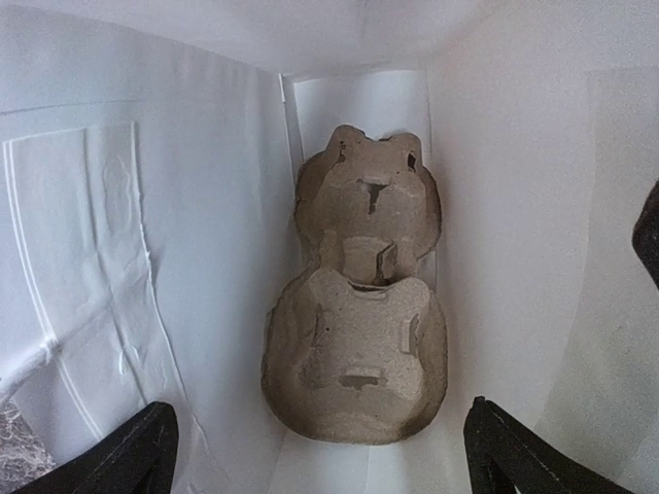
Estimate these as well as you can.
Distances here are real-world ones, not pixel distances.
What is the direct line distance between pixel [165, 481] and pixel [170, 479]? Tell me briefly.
The distance is about 4 mm.
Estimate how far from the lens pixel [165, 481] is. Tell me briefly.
I'd say 81 mm.
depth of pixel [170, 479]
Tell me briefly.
It's roughly 84 mm from the lens.
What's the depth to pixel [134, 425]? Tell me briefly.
Roughly 74 mm.
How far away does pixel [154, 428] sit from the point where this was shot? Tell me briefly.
About 80 mm.
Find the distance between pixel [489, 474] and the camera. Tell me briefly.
77 mm from the camera.
